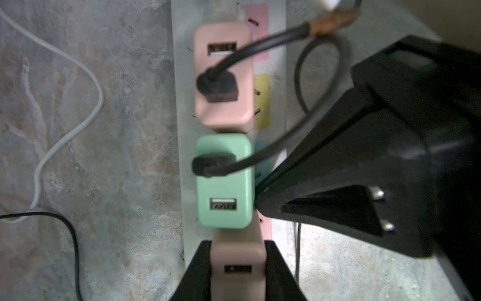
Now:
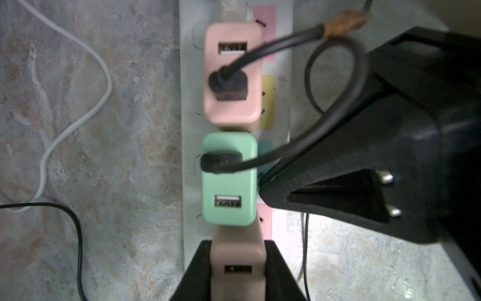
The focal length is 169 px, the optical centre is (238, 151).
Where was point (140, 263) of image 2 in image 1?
[134, 272]
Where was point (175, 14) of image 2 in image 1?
[165, 25]
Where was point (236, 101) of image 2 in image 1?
moved
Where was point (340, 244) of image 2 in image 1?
[333, 253]
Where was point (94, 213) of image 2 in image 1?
[88, 223]
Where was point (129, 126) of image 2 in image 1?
[121, 136]
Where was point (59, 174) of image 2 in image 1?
[54, 185]
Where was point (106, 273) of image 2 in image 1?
[101, 282]
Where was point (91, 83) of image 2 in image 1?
[83, 94]
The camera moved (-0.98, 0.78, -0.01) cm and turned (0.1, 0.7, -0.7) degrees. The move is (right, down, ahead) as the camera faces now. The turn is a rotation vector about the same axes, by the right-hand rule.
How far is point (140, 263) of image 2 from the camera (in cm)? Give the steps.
Match in image 1: (134, 272)
Lens distortion: small, but non-square pixels can throw off triangulation
Estimated depth ≈ 16.3 cm
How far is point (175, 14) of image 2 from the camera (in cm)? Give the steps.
Match in image 1: (165, 25)
Lens distortion: small, but non-square pixels can throw off triangulation
Estimated depth ≈ 14.3 cm
